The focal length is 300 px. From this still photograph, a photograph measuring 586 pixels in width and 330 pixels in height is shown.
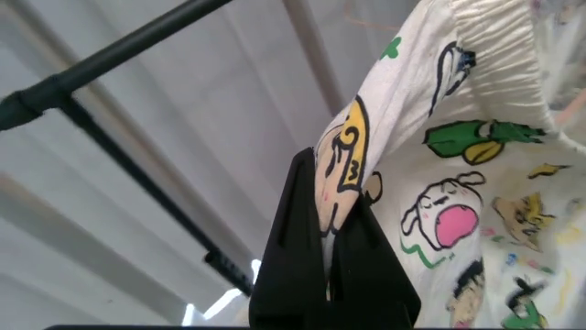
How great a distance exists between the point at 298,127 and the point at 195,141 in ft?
1.113

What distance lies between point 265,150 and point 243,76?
0.263 metres

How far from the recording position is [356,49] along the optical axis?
95.4 cm

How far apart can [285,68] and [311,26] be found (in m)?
0.143

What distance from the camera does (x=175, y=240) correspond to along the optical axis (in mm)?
1006

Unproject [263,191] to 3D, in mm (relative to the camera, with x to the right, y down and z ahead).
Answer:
(-96, 85, 1073)

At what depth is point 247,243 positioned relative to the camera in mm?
1154

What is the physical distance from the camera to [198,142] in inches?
34.96

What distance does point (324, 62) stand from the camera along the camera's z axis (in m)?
0.937

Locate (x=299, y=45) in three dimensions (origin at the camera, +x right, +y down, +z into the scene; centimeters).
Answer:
(2.9, -36.3, 88.3)

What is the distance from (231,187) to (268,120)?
0.262 meters

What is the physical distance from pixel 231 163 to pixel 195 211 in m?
0.204

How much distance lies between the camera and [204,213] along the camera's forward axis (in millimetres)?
1024

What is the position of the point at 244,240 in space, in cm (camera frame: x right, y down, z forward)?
(-17.5, 27.9, 113.6)

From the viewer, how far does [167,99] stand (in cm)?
76.7

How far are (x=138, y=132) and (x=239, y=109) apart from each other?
283 millimetres

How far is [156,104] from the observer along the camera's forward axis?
0.764 m

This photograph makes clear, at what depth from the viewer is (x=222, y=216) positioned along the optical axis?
105.7 cm
